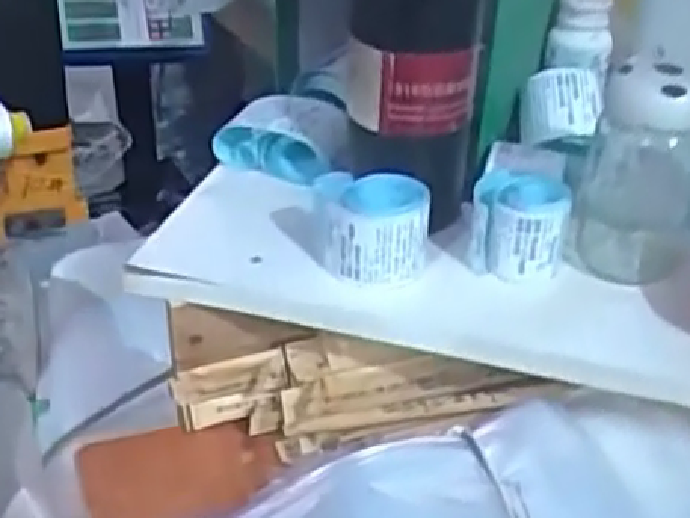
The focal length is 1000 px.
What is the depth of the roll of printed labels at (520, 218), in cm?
65.2
